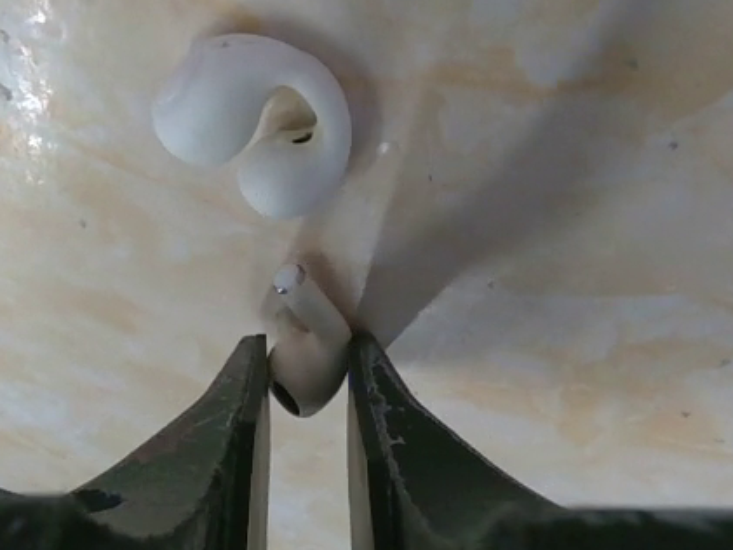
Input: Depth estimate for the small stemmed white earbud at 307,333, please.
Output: From the lens, the small stemmed white earbud at 307,333 is about 136 millimetres away.
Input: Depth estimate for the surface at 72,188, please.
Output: From the lens, the surface at 72,188 is about 133 millimetres away.
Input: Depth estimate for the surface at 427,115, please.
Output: From the lens, the surface at 427,115 is about 102 millimetres away.
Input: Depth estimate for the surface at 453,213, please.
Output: From the lens, the surface at 453,213 is about 116 millimetres away.
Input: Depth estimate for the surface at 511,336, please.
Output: From the lens, the surface at 511,336 is about 137 millimetres away.
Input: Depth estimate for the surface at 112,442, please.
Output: From the lens, the surface at 112,442 is about 224 millimetres away.
